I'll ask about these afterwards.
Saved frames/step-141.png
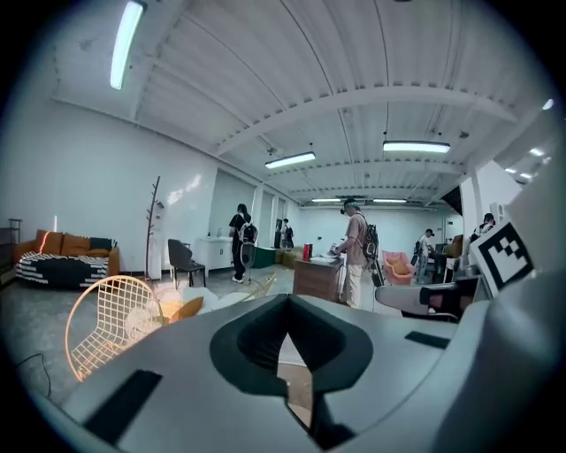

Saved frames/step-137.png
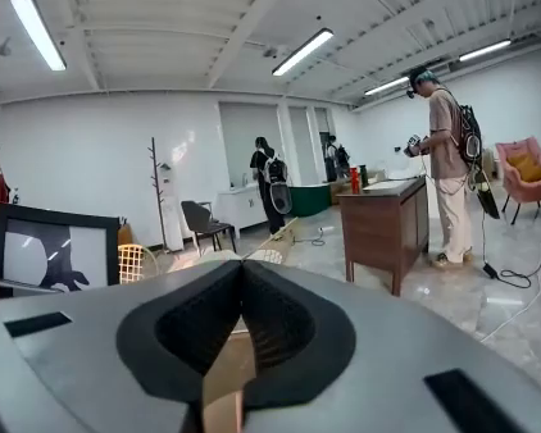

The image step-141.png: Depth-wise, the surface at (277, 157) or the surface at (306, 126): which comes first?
The surface at (306, 126).
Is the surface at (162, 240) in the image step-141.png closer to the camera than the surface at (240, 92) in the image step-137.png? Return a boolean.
True
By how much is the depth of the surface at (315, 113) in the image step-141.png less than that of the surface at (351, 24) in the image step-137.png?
0.42 meters.
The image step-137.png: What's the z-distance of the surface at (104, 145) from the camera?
2.32 meters.
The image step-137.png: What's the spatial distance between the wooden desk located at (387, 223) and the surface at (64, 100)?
4.59 meters.
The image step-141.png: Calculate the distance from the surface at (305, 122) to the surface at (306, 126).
0.11 meters.
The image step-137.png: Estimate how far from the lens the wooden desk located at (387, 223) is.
1.28 meters.
